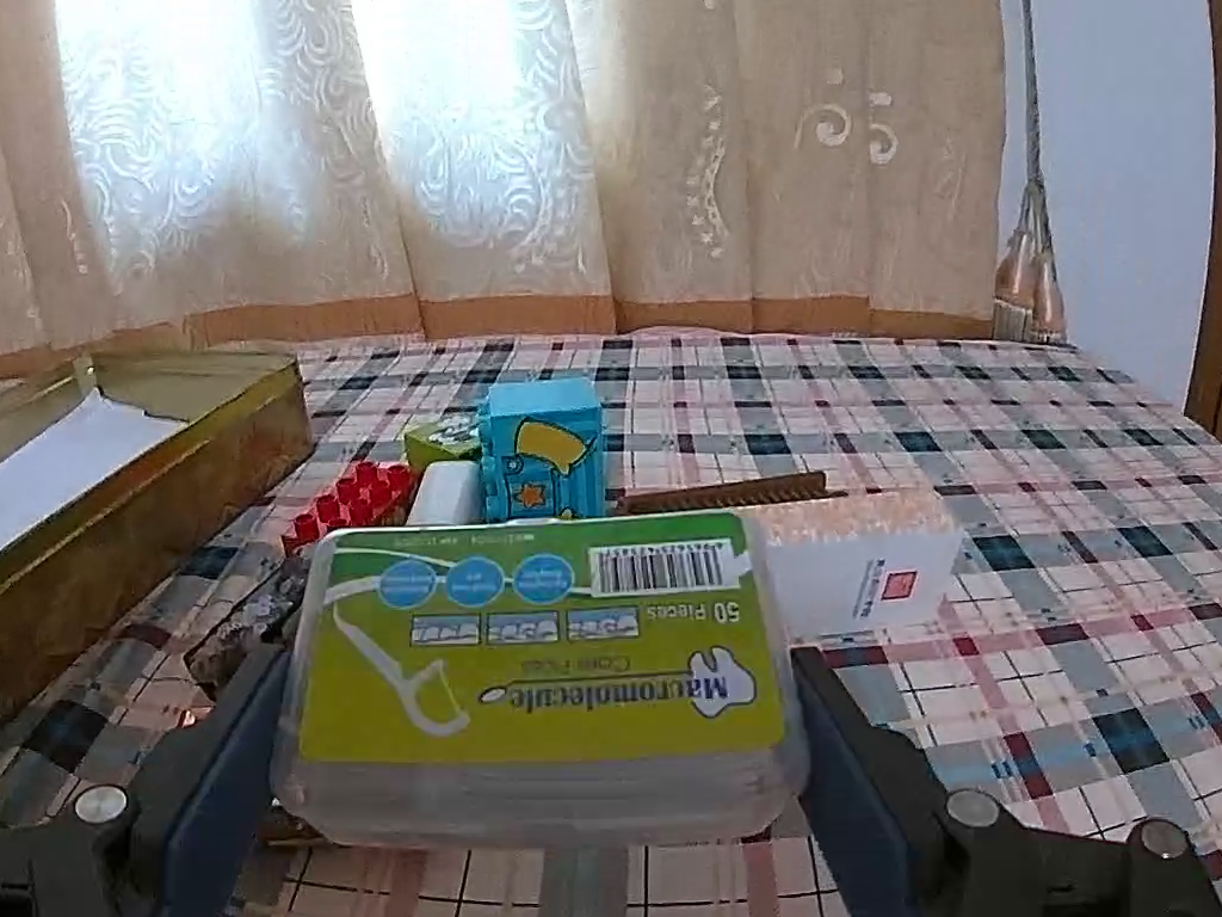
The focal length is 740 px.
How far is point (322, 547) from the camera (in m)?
0.123
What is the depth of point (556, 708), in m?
0.098
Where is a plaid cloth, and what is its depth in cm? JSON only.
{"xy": [1150, 637], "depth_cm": 19.0}
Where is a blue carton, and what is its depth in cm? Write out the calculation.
Pixel: (539, 431)
Endpoints: (481, 451), (603, 446)
Size in the image = √((603 − 481)² + (451 − 446)²) = 122 px
Physical size ≈ 4.3 cm
Depth = focal length × physical size ÷ size in the image = 740 × 4.3 ÷ 122 = 26.1 cm
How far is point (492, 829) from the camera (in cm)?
9.4
